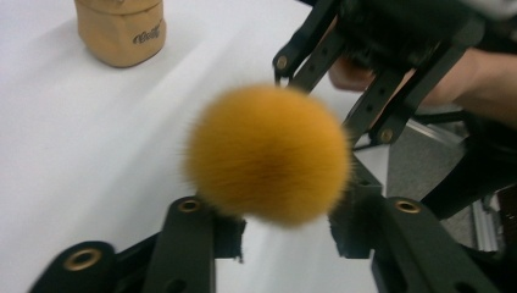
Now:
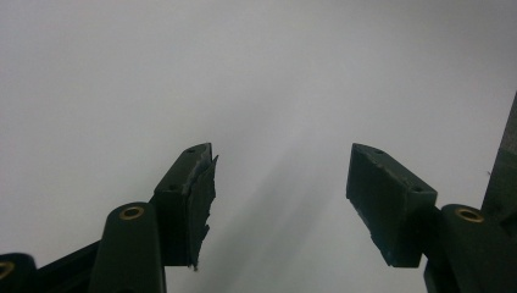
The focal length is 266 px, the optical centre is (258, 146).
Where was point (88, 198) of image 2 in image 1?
out of view
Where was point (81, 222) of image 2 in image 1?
out of view
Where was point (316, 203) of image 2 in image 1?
out of view
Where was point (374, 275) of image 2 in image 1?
out of view
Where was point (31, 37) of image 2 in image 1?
out of view
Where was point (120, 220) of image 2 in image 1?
on the gripper
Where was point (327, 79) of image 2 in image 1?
hidden
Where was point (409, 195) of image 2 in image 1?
on the gripper
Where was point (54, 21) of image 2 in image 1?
out of view
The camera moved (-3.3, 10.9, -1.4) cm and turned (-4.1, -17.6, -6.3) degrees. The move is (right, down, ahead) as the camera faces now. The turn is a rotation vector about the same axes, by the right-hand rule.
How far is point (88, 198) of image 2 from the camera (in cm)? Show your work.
Same point in image 1: out of view, so can't triangulate
Estimated depth ≈ 18.2 cm
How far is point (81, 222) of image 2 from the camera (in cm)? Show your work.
Same point in image 1: out of view, so can't triangulate
Estimated depth ≈ 17.5 cm
